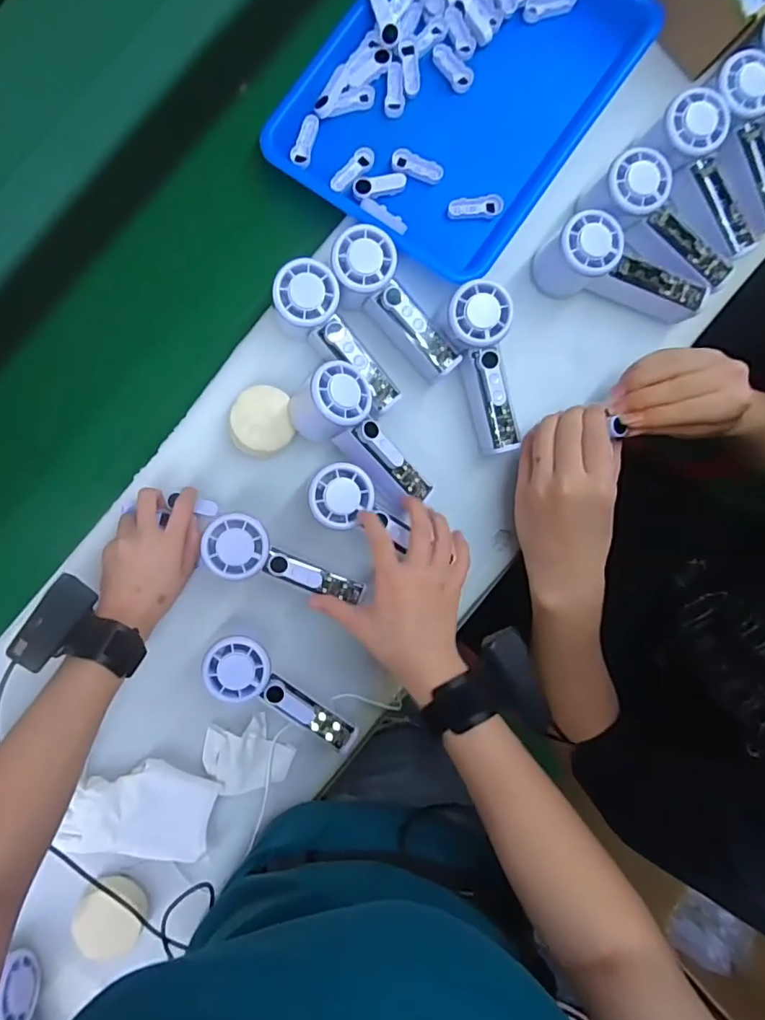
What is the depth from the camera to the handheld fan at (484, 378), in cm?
48.4
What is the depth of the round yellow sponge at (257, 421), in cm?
49.0
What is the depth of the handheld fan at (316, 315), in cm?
47.5
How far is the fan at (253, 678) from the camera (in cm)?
45.6
